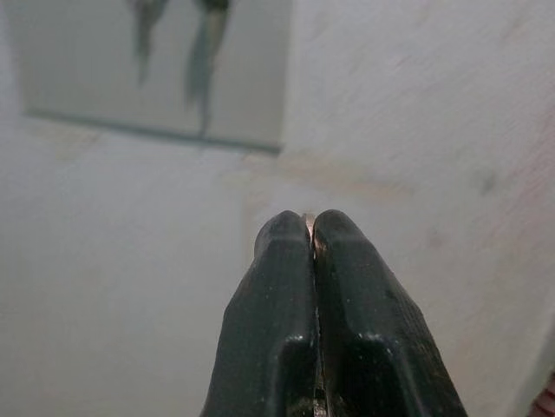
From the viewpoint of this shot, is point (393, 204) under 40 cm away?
yes

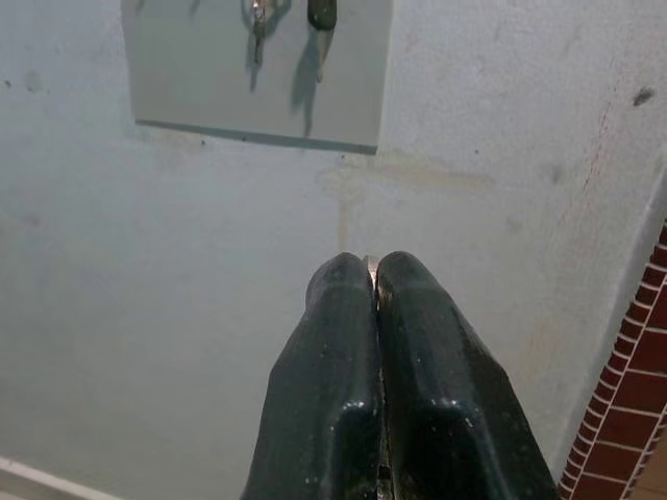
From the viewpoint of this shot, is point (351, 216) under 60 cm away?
yes

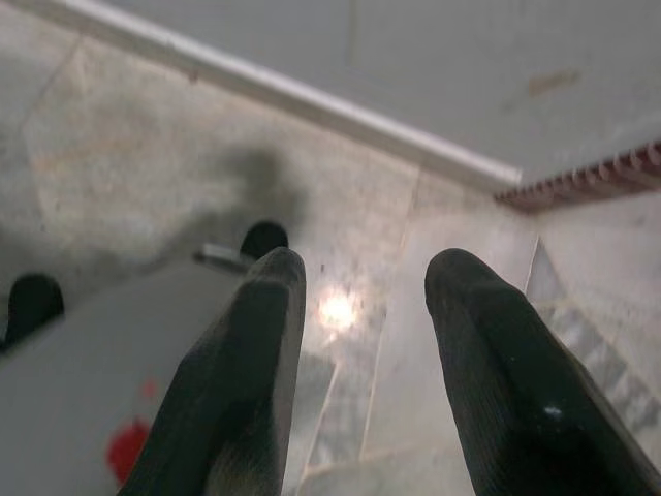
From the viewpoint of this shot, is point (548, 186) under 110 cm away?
yes

